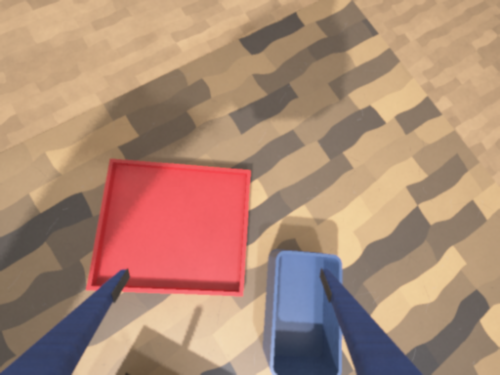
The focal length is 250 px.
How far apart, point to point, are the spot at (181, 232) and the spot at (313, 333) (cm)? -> 19.7 cm
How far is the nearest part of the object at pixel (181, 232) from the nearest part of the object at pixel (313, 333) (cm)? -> 2.9 cm
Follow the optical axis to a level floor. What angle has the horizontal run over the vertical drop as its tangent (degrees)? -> 13°
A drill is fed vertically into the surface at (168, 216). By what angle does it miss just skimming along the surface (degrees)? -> 90°
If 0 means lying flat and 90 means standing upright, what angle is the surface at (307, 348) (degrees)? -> 0°
